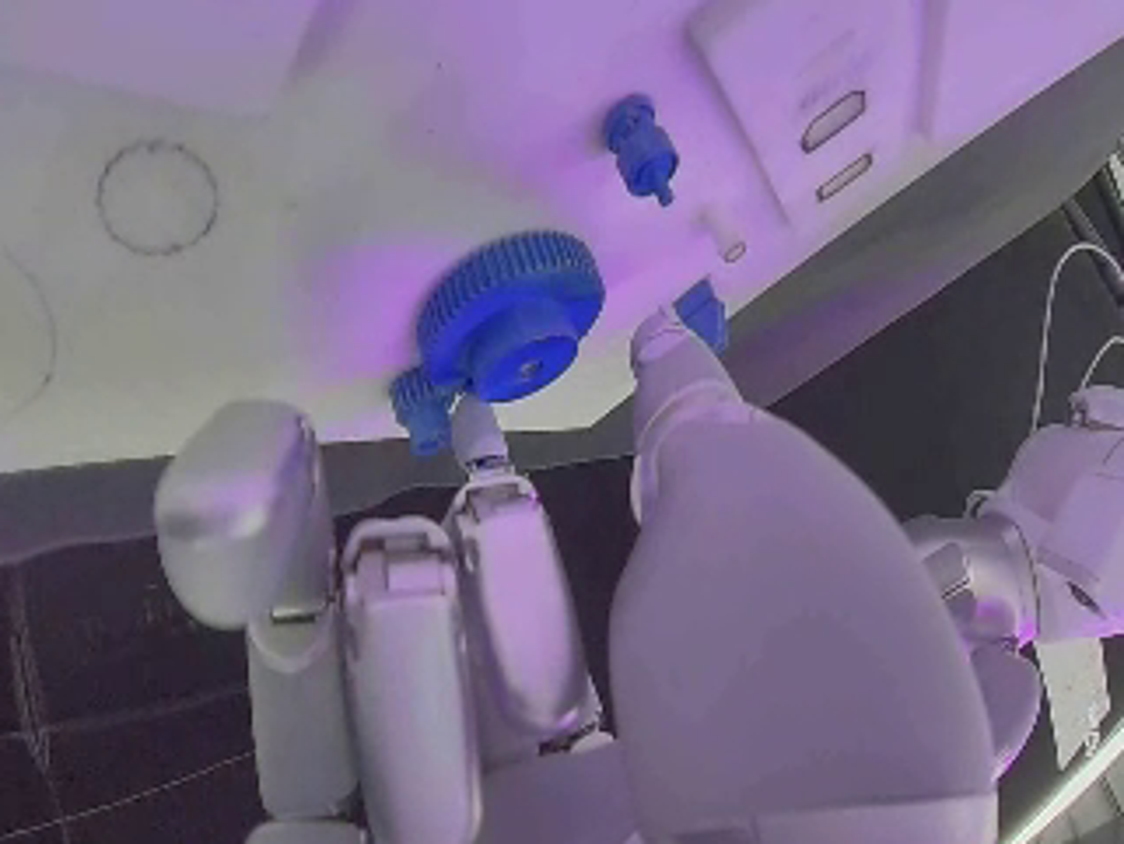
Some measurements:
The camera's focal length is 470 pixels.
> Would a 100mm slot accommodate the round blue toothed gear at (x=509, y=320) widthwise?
yes
